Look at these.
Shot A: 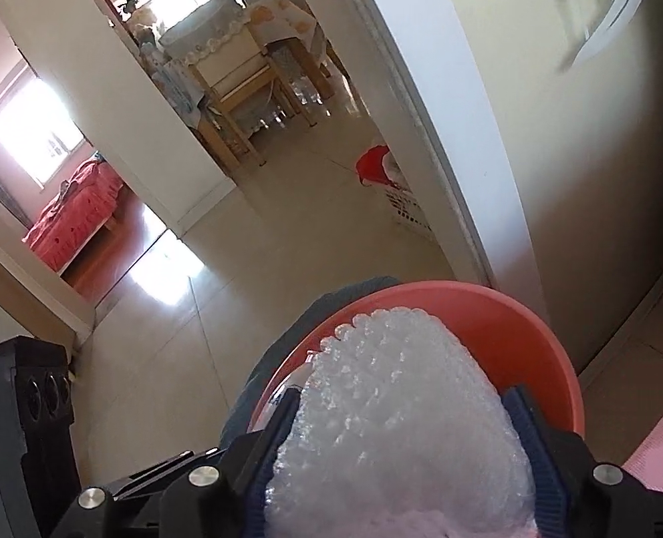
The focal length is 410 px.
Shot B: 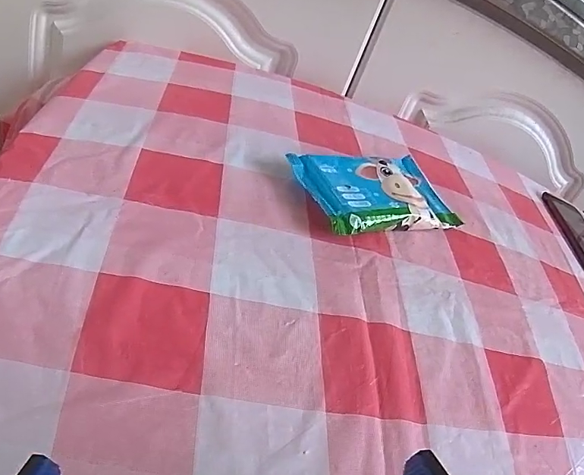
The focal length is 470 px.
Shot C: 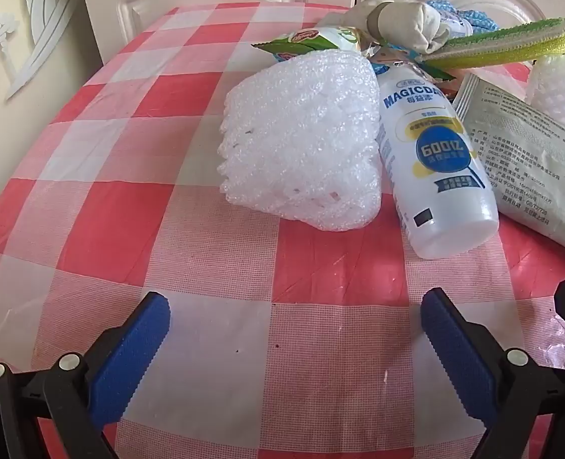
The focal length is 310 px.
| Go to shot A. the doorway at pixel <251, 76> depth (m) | 2.0 |
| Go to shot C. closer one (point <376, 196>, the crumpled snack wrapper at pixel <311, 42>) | point <376, 196> |
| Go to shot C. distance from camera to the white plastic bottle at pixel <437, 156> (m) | 0.1 |
